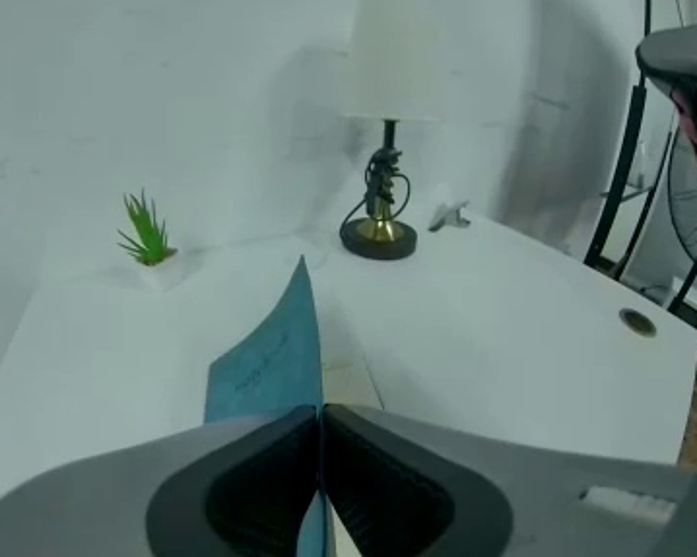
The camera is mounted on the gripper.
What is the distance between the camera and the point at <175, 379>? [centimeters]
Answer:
25.0
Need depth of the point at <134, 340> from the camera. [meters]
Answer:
0.278
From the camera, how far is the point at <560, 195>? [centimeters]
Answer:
112.9
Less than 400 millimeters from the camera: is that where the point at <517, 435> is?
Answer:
Yes
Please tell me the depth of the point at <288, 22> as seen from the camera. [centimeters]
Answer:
33.8
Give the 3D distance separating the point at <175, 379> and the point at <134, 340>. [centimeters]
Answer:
8.2
